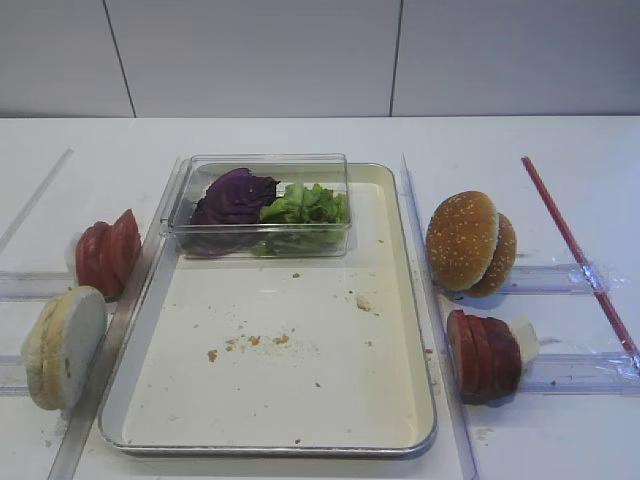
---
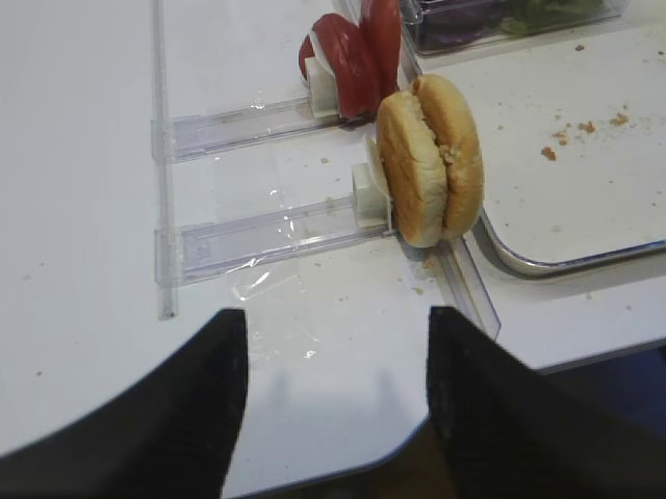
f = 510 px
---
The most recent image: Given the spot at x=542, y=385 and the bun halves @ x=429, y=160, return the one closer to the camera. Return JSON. {"value": "spot at x=542, y=385"}
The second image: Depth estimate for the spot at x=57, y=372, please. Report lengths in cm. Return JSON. {"value_cm": 28.9}
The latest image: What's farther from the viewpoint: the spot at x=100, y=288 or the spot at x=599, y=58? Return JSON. {"value": "spot at x=599, y=58"}
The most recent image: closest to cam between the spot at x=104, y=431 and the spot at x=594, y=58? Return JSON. {"value": "spot at x=104, y=431"}
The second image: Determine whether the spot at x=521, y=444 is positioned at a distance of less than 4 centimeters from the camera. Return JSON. {"value": false}
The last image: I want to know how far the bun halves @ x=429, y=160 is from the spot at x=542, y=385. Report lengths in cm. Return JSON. {"value_cm": 17.8}
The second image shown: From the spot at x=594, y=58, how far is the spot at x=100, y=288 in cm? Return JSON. {"value_cm": 39.3}
